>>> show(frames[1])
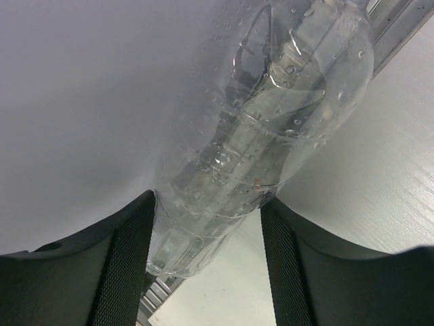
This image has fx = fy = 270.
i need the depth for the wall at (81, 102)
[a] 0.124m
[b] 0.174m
[b] 0.174m
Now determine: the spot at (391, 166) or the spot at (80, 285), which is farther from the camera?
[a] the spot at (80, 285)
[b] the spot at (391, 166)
[b] the spot at (391, 166)
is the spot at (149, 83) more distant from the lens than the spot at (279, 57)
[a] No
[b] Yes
[b] Yes
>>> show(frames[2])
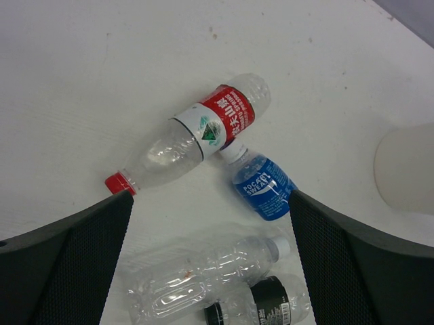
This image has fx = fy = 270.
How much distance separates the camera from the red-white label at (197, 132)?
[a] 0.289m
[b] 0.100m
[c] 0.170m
[a] 0.289m
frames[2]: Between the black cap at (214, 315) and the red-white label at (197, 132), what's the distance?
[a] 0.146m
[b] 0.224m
[b] 0.224m
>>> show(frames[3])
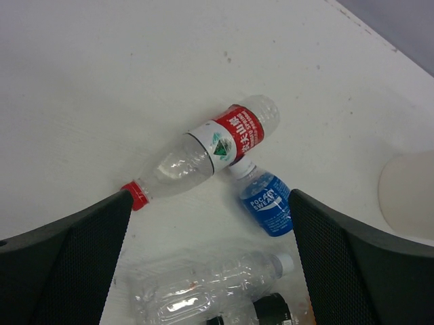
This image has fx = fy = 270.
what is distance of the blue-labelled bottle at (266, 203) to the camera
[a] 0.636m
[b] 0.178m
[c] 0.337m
[c] 0.337m
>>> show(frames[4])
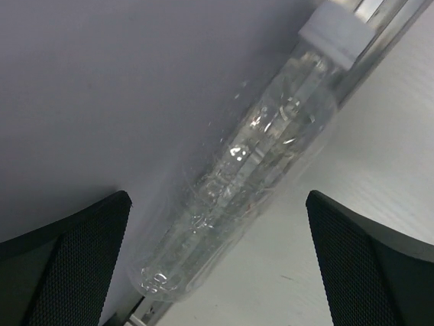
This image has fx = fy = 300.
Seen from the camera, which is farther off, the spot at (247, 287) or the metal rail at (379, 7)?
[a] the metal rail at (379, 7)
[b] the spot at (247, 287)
[b] the spot at (247, 287)
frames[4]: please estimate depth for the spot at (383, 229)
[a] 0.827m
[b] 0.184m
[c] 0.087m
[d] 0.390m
[c] 0.087m
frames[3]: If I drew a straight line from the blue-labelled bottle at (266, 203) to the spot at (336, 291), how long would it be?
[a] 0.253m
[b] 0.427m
[a] 0.253m
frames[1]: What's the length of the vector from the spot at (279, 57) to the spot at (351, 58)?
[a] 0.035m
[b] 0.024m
[b] 0.024m
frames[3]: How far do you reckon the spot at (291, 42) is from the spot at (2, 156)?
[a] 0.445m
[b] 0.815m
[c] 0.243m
[a] 0.445m
